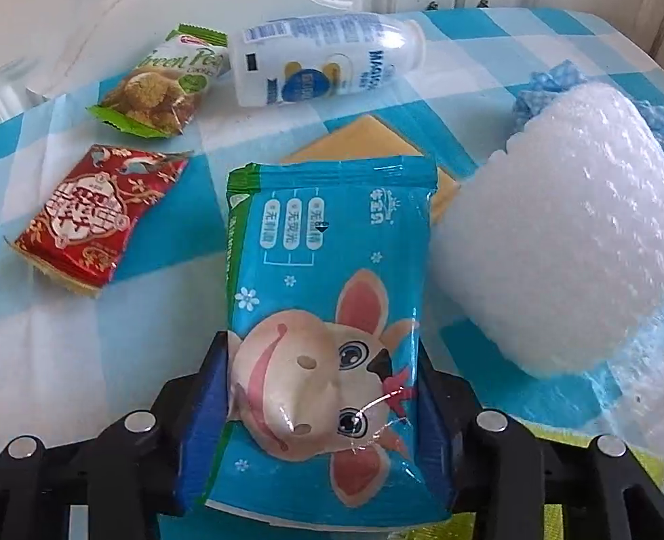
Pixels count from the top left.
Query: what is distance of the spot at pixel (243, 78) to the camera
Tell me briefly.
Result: 164 mm, roughly.
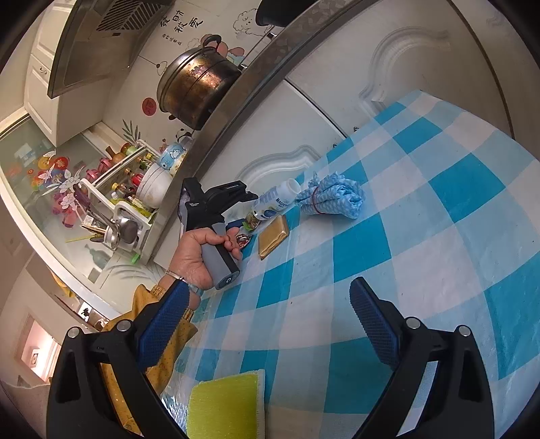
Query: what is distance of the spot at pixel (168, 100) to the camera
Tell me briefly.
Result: 478 mm, roughly.
